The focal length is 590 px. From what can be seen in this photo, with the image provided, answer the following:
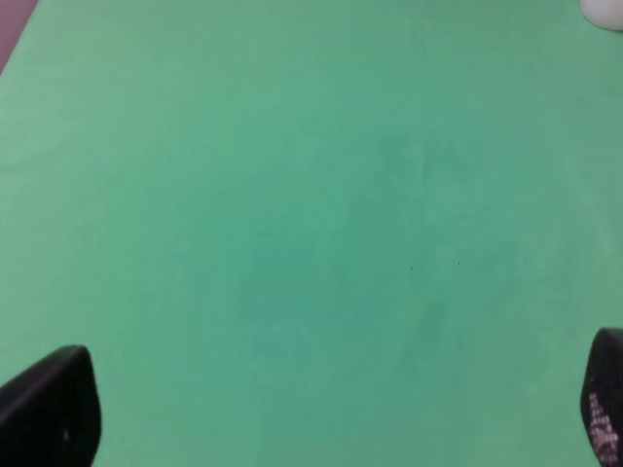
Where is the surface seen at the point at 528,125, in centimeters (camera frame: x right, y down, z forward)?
(16.8, -8.0, 45.9)

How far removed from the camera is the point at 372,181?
42.3 centimetres

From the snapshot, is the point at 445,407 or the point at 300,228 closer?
the point at 445,407

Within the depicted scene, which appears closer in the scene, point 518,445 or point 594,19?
point 518,445

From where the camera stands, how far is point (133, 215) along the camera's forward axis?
0.40 m

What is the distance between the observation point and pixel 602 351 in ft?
0.36

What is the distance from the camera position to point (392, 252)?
39.6 cm

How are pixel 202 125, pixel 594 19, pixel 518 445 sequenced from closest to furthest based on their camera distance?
pixel 518 445
pixel 202 125
pixel 594 19

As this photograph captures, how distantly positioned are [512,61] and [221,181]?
10.35 inches

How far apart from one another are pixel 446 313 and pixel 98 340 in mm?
213

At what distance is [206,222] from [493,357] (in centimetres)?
20.2

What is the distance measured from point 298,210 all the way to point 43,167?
0.18 meters

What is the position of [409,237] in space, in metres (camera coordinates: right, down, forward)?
(0.067, 0.005, 0.402)

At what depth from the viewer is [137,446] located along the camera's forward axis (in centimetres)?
32.5

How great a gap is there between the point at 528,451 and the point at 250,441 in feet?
0.52

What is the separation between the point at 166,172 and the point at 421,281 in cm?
19.0

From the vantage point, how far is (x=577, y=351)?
371mm

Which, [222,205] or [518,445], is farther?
[222,205]

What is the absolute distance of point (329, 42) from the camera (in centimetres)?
48.8

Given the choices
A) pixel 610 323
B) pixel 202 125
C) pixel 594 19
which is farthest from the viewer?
pixel 594 19

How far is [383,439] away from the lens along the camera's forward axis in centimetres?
33.6

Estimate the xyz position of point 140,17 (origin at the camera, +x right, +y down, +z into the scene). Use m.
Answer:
(-0.138, -0.174, 0.487)

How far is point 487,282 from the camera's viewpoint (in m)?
0.39
